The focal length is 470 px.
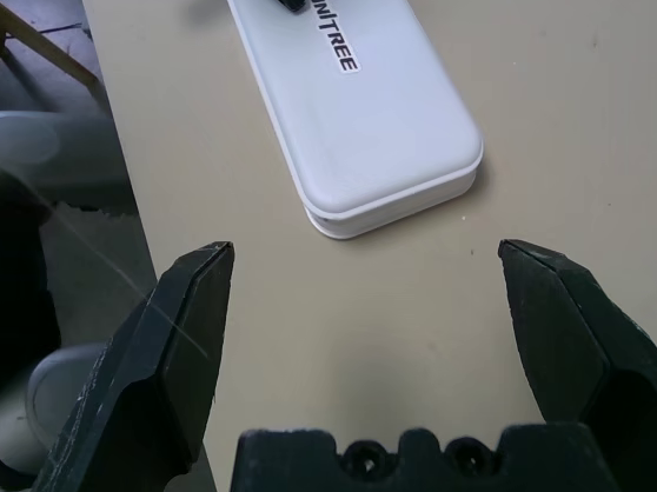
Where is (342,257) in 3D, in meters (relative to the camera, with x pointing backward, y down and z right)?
(-0.225, 0.005, 0.006)

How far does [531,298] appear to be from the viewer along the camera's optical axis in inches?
4.13

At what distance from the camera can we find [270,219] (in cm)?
23.6

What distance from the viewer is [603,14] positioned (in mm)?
241

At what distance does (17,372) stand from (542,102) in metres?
0.411

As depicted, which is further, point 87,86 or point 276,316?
point 87,86

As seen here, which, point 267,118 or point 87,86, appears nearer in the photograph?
point 267,118

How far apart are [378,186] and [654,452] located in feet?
0.484

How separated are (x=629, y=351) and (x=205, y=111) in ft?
0.785

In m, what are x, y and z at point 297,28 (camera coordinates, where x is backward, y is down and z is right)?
(-0.235, -0.112, -0.016)

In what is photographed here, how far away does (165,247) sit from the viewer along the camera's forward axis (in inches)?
9.43

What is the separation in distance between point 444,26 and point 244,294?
181 millimetres

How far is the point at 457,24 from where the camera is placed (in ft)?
0.823

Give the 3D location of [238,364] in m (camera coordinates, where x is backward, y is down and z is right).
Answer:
(-0.216, 0.055, -0.042)

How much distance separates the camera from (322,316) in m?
0.218

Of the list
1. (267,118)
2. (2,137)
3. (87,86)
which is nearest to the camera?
(267,118)

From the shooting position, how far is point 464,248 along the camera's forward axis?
0.217 meters

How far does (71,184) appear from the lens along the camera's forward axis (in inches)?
17.08

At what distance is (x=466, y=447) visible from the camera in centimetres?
6.3

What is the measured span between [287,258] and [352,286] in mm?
35

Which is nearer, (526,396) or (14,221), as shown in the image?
(526,396)

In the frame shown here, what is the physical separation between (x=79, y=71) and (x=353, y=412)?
1.273m

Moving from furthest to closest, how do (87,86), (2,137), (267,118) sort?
(87,86), (2,137), (267,118)
